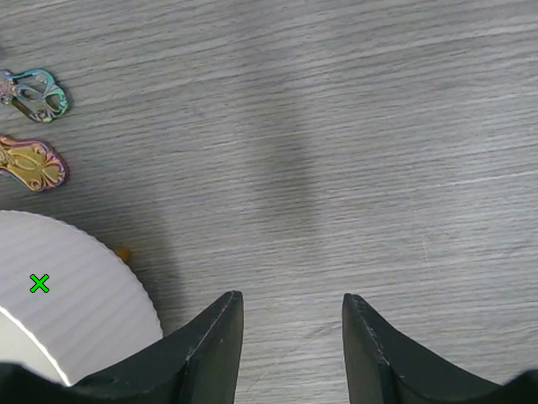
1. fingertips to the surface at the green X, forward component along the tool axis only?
1.2 cm.
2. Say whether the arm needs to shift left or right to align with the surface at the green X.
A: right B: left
B
